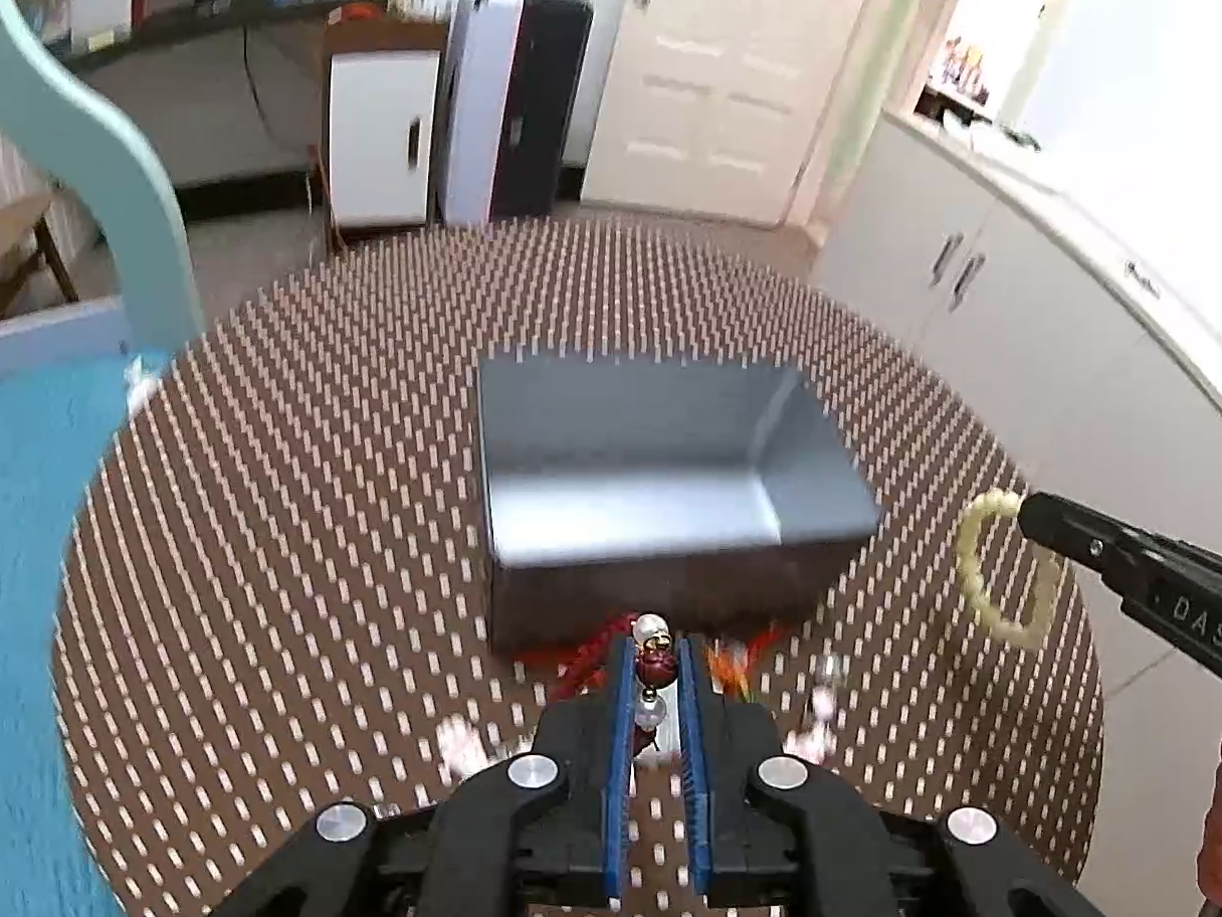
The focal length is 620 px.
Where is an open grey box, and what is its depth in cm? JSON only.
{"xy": [655, 493], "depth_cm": 29.1}
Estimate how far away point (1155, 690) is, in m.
0.678
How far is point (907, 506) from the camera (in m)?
0.335
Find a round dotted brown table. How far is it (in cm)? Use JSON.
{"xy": [303, 503], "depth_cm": 24.3}
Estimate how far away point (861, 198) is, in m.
1.214
